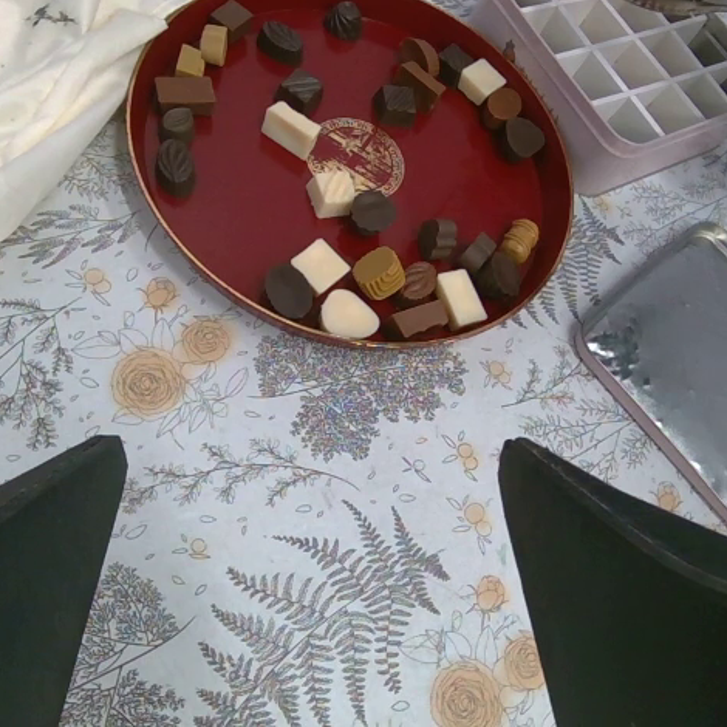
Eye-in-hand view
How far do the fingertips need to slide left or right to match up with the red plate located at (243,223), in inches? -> left 1.9 inches
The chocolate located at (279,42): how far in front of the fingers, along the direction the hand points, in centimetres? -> 38.7 centimetres
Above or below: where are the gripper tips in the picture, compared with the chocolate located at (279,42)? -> below
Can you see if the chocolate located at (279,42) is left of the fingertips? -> yes
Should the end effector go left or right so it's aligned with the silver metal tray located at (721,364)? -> right
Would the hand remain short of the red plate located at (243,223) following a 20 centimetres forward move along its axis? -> yes
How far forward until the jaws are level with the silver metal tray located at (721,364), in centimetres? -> 21.4 centimetres
